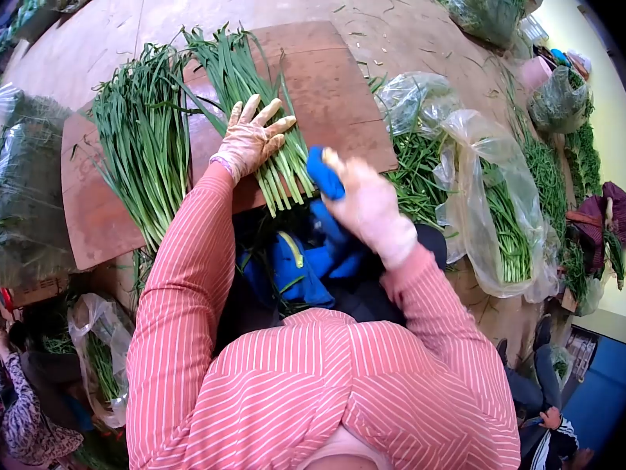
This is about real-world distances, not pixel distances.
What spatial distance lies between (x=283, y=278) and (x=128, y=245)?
0.350m

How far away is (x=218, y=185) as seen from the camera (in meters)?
0.321

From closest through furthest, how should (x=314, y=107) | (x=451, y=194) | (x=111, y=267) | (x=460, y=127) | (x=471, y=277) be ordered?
1. (x=314, y=107)
2. (x=460, y=127)
3. (x=451, y=194)
4. (x=111, y=267)
5. (x=471, y=277)

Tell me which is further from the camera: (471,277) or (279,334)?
(471,277)

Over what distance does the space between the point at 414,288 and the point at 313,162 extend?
0.225 metres

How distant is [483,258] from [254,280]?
0.702m

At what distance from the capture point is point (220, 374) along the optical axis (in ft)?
0.598

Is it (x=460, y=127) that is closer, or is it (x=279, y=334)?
(x=279, y=334)

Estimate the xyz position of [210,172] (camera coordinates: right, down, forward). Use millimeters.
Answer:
(-156, -97, 335)

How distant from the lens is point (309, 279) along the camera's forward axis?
0.521 metres

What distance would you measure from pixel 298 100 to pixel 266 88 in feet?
0.229

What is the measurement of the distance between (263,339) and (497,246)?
75.5cm

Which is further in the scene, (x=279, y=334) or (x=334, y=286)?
(x=334, y=286)

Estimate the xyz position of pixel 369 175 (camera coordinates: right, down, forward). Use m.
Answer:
(0.077, -0.079, 0.309)

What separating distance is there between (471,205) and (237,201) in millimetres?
664

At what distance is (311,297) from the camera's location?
53.6cm

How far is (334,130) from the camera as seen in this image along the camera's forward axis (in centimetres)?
44.3

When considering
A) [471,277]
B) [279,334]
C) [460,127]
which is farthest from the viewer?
[471,277]

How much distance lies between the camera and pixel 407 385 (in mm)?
173

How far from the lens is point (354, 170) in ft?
1.025

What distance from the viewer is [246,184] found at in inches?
16.68

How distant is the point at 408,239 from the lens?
0.928 feet

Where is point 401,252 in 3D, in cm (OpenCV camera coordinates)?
(10.9, 2.2, 28.0)
